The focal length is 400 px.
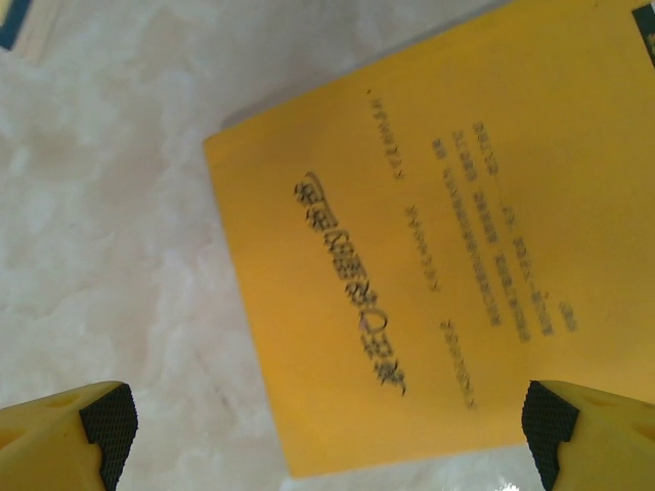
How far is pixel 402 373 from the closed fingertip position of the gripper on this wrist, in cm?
5.6

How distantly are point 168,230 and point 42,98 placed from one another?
0.11 m

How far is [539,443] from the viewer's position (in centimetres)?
8.8

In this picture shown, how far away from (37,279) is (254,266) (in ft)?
0.45

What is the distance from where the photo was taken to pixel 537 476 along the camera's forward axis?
0.14m

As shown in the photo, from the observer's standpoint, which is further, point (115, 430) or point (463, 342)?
point (463, 342)

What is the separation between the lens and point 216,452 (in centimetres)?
18.3

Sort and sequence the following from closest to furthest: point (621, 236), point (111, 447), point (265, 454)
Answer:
point (111, 447)
point (621, 236)
point (265, 454)

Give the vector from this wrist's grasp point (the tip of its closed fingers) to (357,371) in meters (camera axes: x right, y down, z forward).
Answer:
(0.010, 0.009, 0.054)

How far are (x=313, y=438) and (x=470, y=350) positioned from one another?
6.7 cm

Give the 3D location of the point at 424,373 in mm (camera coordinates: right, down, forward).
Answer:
(34, 43, 140)

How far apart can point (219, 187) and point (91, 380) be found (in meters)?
0.12

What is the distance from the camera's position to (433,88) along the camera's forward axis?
0.14 m

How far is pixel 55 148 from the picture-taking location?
211 millimetres

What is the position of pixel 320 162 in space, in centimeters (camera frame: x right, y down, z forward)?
(-0.3, -3.3, 15.3)

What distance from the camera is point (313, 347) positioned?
153mm

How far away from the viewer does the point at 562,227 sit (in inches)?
5.08

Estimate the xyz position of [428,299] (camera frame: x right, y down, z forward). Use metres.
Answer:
(0.035, 0.017, 0.141)

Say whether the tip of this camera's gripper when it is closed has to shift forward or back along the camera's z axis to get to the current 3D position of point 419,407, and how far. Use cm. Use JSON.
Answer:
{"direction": "forward", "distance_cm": 4.7}

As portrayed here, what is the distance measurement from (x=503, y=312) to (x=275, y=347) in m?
0.08

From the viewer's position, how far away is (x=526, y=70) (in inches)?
5.24

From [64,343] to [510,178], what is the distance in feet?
0.74

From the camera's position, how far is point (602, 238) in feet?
0.41

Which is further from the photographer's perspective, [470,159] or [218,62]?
[218,62]

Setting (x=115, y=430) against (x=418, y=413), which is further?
(x=418, y=413)

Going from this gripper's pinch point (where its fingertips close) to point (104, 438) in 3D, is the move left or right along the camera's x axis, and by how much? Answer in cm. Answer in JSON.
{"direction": "left", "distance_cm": 4.7}

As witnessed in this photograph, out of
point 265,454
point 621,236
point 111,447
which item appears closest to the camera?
point 111,447
